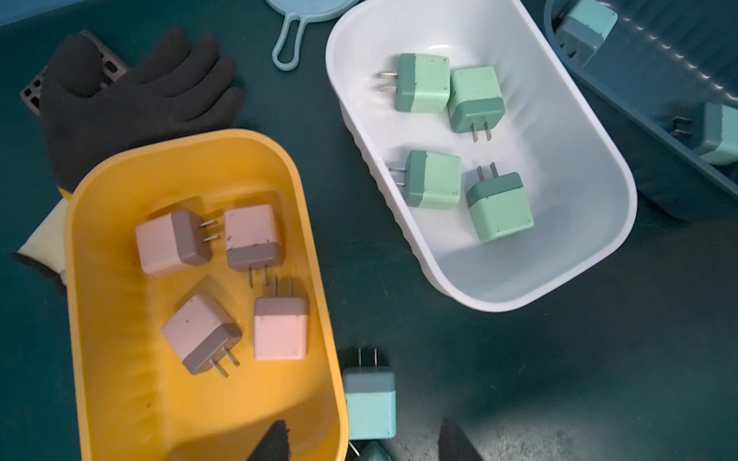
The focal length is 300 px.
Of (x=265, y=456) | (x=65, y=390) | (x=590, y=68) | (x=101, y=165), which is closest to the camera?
(x=265, y=456)

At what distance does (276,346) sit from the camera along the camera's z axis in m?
0.22

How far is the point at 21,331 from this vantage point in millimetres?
244

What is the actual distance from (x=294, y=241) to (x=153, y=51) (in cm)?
20.8

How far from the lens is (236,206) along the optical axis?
0.27 metres

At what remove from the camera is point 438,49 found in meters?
0.30

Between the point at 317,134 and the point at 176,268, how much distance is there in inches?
6.38

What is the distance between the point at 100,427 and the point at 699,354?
458mm

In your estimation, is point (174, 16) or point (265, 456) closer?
point (265, 456)

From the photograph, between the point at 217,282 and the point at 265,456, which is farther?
the point at 217,282

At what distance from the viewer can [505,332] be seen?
0.26 metres

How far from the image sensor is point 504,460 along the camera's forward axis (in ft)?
0.78

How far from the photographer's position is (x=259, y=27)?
310 millimetres

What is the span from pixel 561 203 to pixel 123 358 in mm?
365

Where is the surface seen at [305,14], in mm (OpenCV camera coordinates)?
(-63, -198, 308)

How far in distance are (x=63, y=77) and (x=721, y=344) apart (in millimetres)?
591

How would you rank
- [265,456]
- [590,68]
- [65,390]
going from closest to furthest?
[265,456] < [65,390] < [590,68]

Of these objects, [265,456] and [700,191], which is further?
[700,191]

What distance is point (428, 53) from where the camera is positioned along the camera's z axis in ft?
0.99

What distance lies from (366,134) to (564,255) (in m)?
0.17

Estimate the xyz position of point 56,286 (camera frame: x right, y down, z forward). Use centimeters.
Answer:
(-26.3, 4.3, 24.7)

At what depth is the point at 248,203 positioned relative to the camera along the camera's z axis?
0.886 feet

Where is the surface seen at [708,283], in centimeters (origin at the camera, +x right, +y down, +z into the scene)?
(29.9, 4.4, 27.0)
